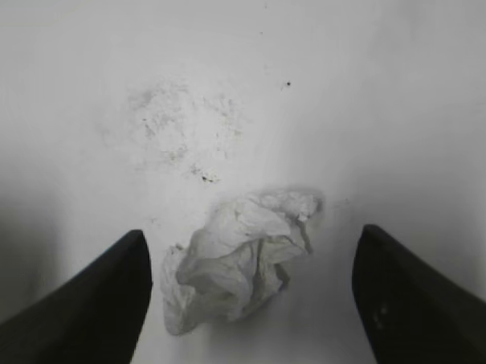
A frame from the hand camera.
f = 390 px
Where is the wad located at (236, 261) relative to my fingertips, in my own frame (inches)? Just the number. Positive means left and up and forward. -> (+0.3, -1.0, +1.4)
